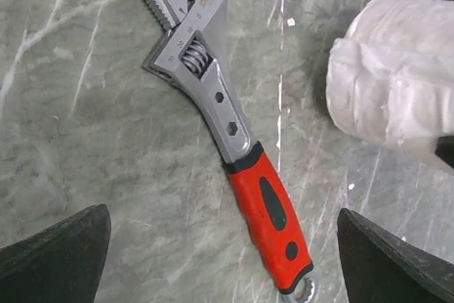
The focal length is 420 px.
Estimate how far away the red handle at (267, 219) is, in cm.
29.5
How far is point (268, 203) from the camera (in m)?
0.272
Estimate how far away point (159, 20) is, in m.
0.223
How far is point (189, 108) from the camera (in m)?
0.247
